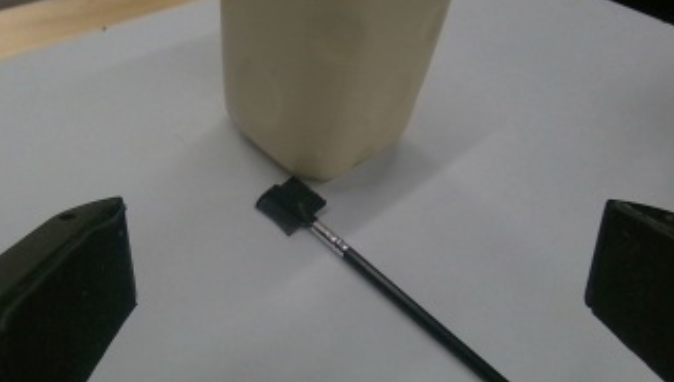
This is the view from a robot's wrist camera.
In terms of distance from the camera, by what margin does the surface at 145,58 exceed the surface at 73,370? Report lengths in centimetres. 21.9 centimetres
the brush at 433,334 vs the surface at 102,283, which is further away The brush at 433,334
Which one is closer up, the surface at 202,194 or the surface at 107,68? The surface at 202,194
